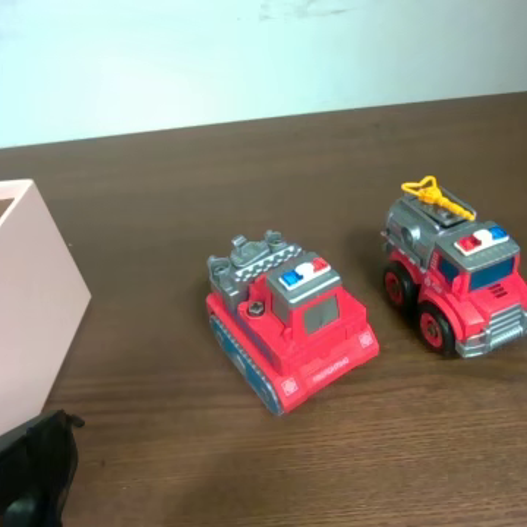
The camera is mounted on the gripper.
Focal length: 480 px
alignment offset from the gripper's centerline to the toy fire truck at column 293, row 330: Left by 0.6 centimeters, down by 5.8 centimeters
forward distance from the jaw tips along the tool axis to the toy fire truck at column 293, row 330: 12.9 centimeters
